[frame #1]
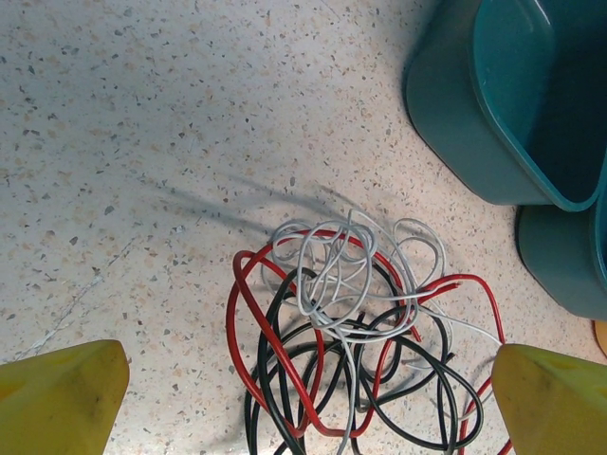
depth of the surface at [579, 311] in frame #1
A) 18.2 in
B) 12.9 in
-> B)
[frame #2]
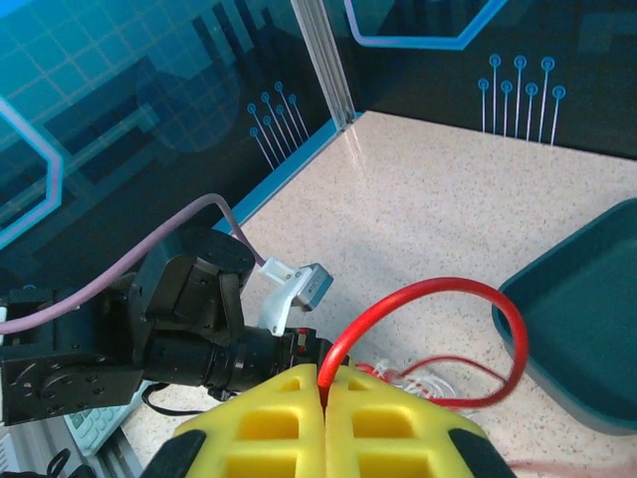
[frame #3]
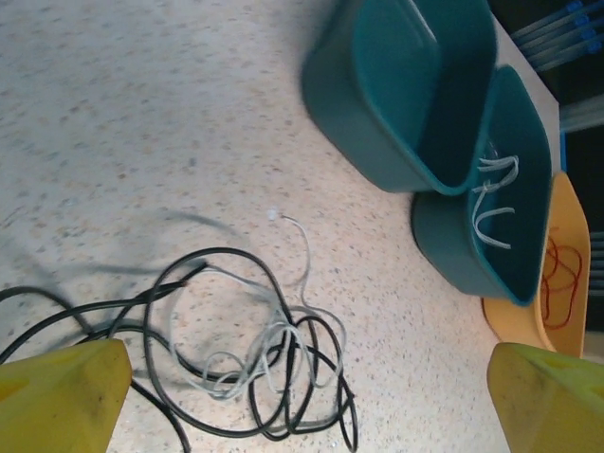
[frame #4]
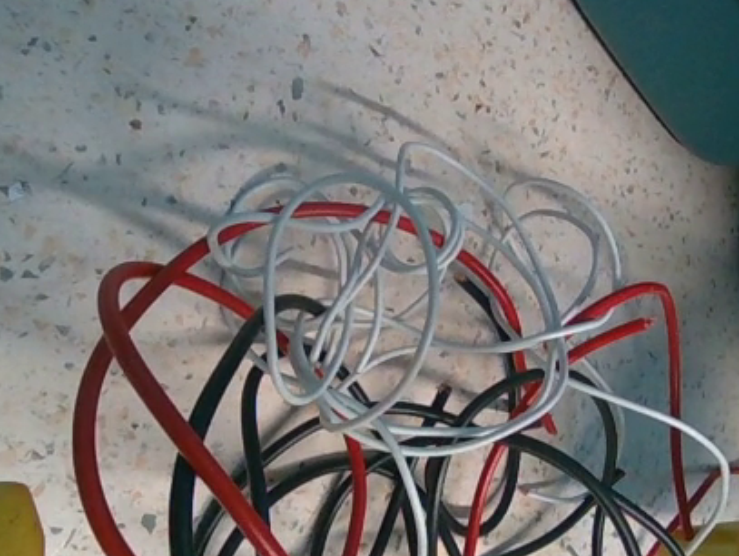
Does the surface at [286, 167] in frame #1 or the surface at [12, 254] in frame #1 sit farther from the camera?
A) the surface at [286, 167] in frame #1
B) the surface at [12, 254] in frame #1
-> A)
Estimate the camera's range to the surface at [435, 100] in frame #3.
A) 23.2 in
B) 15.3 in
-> B)
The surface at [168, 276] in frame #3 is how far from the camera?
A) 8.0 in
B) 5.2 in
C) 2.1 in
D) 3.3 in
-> A)
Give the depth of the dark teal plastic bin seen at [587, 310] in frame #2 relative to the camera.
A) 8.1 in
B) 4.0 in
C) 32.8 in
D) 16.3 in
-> D)
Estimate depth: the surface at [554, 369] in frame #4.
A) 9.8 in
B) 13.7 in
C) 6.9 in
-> C)
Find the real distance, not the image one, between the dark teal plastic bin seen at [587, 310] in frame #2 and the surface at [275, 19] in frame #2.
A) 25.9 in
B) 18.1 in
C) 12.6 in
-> A)
